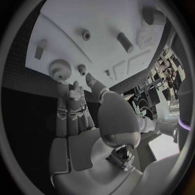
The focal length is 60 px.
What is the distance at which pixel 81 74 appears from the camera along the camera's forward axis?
140mm

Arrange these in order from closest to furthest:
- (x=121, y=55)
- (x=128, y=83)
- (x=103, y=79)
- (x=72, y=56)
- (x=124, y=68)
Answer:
1. (x=72, y=56)
2. (x=121, y=55)
3. (x=124, y=68)
4. (x=103, y=79)
5. (x=128, y=83)

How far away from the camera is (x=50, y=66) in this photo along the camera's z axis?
9.5 centimetres

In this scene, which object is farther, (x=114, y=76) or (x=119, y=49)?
(x=114, y=76)

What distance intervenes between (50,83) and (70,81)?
0.252 feet

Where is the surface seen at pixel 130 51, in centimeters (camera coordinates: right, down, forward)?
(6.2, -6.5, 7.3)

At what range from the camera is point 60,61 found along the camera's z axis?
98mm

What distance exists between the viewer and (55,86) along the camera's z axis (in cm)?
16.9

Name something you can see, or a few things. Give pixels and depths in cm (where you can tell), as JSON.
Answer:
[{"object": "large gear", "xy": [59, 68], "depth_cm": 10.3}, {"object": "small ring", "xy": [86, 35]}, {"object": "block", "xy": [41, 49]}, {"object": "board", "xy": [101, 16]}, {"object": "small gear", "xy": [82, 71], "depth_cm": 13.4}, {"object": "cylinder", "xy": [125, 42], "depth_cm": 7.0}]

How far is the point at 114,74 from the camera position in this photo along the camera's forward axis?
232mm

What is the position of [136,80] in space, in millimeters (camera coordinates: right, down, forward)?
(344, -116, 384)

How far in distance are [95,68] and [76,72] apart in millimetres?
61

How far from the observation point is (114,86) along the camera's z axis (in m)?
0.376

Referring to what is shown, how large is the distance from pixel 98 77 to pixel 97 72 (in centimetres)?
2.8

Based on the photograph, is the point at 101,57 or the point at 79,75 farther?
the point at 79,75

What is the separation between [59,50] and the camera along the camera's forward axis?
81mm

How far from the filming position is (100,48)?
0.328 feet

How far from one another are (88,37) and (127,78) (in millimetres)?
315
